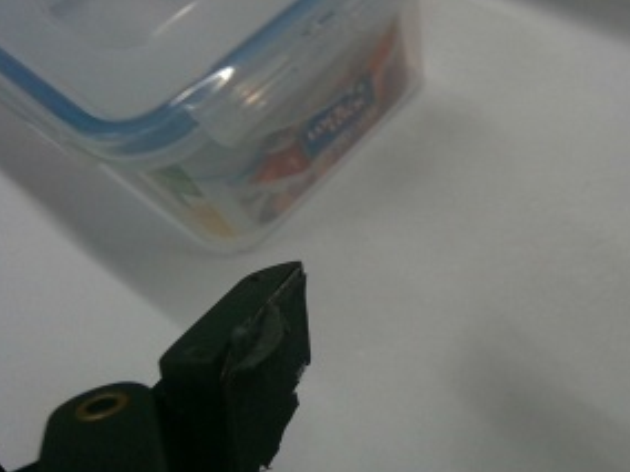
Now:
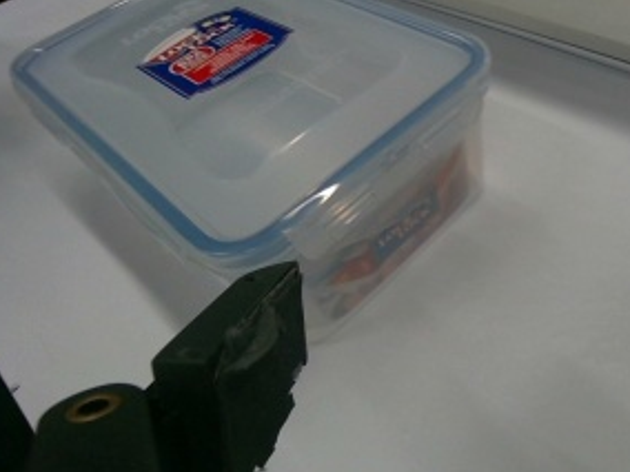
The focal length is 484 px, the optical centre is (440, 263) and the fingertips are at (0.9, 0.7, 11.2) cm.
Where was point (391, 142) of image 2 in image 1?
[312, 7]
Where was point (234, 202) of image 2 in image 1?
[121, 75]
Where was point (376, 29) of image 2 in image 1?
out of view
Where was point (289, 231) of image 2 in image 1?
[194, 107]
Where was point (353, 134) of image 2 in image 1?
out of view
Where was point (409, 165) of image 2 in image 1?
[336, 37]
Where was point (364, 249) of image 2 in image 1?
[291, 141]
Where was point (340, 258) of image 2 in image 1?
[262, 149]
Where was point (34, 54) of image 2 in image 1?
out of view
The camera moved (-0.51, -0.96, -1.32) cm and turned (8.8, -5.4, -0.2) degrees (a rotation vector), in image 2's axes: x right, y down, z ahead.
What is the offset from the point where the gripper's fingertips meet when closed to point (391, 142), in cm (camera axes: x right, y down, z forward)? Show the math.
Match in image 1: (312, 7)
Lens distortion: small
Without the rotation = (312, 7) rotated by (-8.8, 5.4, 0.2) degrees = (367, 99)
Parallax in y = 99 − 142 = -43 px
Pixels from centre = 99 − 263 = -164 px
Depth = (focal length × move down − pixels from centre × move ahead) ÷ parallax = (484 × (-0.96) − (-164) × (-1.32)) ÷ (-43) = (-464.64 − 216.48) ÷ (-43) = -681.12 ÷ (-43) = 15.8 cm
Right of the camera = (x − centre x) × depth ÷ focal length = (391 − 440) × 15.8 ÷ 484 = -1.6 cm
Down from the camera = (y − centre y) × depth ÷ focal length = (142 − 263) × 15.8 ÷ 484 = -4.0 cm
From the fingertips = (right, down, depth) − fingertips = (-1.6, -4.0, 15.8) − (0.9, 0.7, 11.2) = (-2.5, -4.7, 4.6) cm
Between the fingers? no
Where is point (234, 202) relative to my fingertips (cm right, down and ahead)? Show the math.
Match in image 1: (121, 75)
Lens distortion: small
Without the rotation = (121, 75) rotated by (-8.8, 5.4, 0.2) degrees = (195, 163)
Parallax in x = 195 − 234 = -39 px
Pixels from centre = 195 − 440 = -245 px
Depth = (focal length × move right − pixels from centre × move ahead) ÷ parallax = (484 × (-0.51) − (-245) × (-1.32)) ÷ (-39) = (-246.84 − 323.4) ÷ (-39) = -570.24 ÷ (-39) = 14.6 cm
Right of the camera = (x − centre x) × depth ÷ focal length = (234 − 440) × 14.6 ÷ 484 = -6.2 cm
Down from the camera = (y − centre y) × depth ÷ focal length = (202 − 263) × 14.6 ÷ 484 = -1.8 cm
From the fingertips = (right, down, depth) − fingertips = (-6.2, -1.8, 14.6) − (0.9, 0.7, 11.2) = (-7.1, -2.5, 3.4) cm
Between the fingers? no
